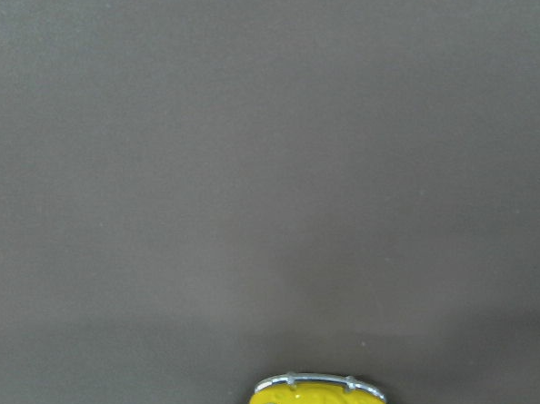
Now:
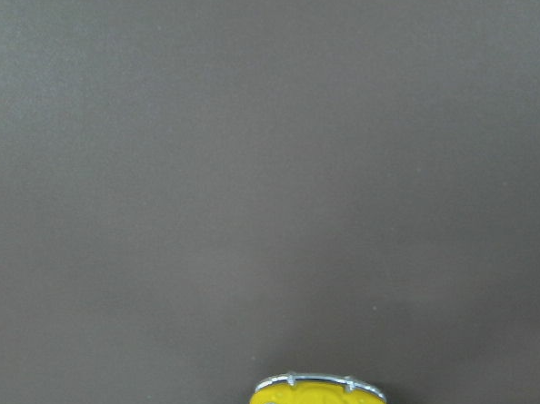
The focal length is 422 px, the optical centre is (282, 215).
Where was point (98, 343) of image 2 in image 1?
[59, 375]
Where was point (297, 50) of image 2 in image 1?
[283, 42]
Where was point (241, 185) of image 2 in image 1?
[214, 206]
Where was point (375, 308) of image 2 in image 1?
[363, 342]
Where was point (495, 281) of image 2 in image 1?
[495, 316]
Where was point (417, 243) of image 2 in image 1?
[414, 275]
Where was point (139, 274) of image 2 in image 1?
[100, 303]
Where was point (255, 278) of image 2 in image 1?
[232, 309]
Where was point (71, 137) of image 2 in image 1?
[7, 145]
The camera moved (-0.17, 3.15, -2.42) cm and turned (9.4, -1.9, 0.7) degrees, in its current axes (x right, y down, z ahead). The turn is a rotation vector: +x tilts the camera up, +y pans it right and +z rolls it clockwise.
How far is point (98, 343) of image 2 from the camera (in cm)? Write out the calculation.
Same point in image 1: (59, 375)
Lens distortion: small
With the camera's turn undone = (59, 375) rotated by (-9.4, 1.9, -0.7) degrees = (62, 459)
Disparity in y = 459 - 343 = 116 px
Pixels from centre = 459 - 215 = 244 px
Depth = (focal length * move down - pixels from centre * move ahead) / disparity = (422 * 3.15 - 244 * (-2.42)) / 116 = (1329.3 - (-590.48)) / 116 = 1919.78 / 116 = 16.5 cm
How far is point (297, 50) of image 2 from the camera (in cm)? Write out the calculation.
Same point in image 1: (283, 42)
Lens distortion: small
With the camera's turn undone = (283, 42) rotated by (-9.4, 1.9, -0.7) degrees = (295, 118)
Disparity in y = 118 - 50 = 68 px
Pixels from centre = 118 - 215 = -97 px
Depth = (focal length * move down - pixels from centre * move ahead) / disparity = (422 * 3.15 - (-97) * (-2.42)) / 68 = (1329.3 - 234.74) / 68 = 1094.56 / 68 = 16.1 cm
